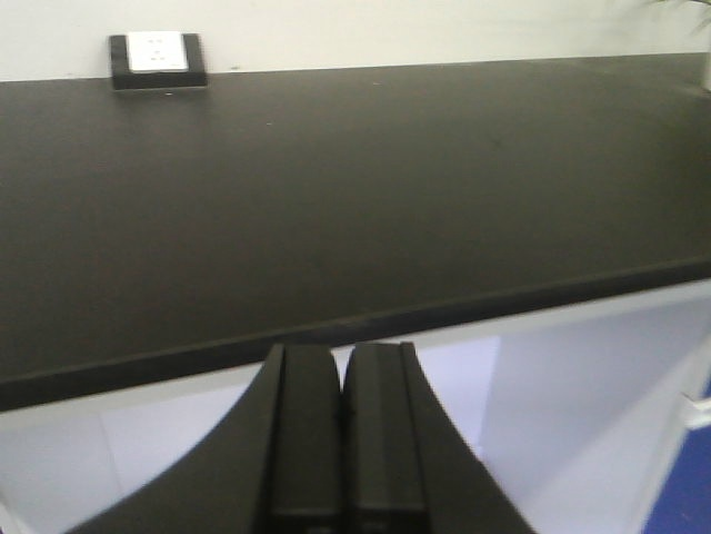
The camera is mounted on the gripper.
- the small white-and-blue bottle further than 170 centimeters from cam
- Not in the image.
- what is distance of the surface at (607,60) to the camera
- 117.7 centimeters.
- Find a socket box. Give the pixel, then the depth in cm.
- (159,58), 89.4 centimeters
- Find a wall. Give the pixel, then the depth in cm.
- (389,27), 105.1 centimeters
